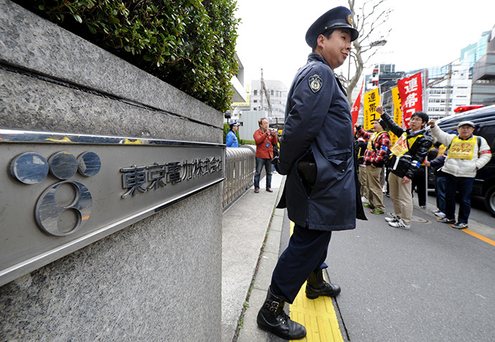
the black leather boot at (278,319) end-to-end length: 0.27 metres
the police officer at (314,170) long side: 1.71 metres
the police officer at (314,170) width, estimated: 0.40 metres
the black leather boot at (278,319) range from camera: 1.56 metres
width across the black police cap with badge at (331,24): 0.28 metres
